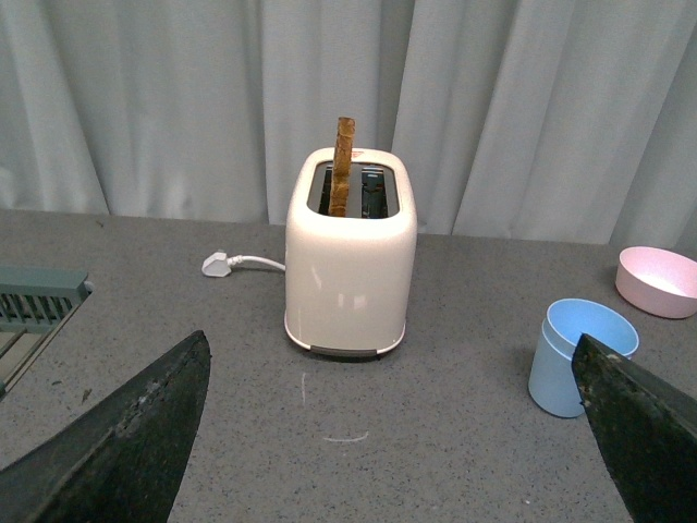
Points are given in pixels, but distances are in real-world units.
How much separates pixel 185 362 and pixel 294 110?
58.9cm

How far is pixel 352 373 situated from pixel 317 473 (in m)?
0.118

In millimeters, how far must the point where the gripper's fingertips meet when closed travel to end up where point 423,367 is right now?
388

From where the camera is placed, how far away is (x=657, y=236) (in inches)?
28.22

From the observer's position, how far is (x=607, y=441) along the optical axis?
0.289 feet

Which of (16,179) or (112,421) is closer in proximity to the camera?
(112,421)

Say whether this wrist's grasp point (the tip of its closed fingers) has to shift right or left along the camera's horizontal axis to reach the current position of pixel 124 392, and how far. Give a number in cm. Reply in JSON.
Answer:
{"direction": "left", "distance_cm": 4.8}

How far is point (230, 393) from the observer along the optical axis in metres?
0.429

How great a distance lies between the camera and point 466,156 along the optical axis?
65.9cm

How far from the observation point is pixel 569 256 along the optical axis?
69.0cm

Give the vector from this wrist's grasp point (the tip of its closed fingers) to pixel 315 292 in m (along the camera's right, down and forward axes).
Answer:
(-0.041, 0.003, 0.323)

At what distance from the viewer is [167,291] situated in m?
0.562

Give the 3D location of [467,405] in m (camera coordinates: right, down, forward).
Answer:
(0.119, 0.138, 0.432)

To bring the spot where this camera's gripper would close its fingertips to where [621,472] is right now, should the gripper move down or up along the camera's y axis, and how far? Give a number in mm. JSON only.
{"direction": "down", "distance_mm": 19}

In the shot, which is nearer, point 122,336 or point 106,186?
point 122,336

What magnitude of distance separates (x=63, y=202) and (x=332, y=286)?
55.5 cm

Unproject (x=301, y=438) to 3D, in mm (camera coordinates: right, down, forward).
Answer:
(-43, 154, 392)

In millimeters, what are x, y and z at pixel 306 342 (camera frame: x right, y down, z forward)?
(-44, 79, 461)

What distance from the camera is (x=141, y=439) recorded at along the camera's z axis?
0.235ft

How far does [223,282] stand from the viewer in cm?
58.2

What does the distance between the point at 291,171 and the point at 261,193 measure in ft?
0.222

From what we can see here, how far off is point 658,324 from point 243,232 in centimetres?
60.0

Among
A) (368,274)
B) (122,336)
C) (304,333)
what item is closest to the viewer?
(368,274)

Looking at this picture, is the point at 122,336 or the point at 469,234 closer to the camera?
the point at 122,336

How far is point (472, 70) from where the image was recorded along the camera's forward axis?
1.940 ft

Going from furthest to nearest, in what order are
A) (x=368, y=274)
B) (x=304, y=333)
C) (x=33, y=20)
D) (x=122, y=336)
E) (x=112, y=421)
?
(x=33, y=20), (x=122, y=336), (x=304, y=333), (x=368, y=274), (x=112, y=421)

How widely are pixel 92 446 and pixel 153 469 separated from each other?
0.016 metres
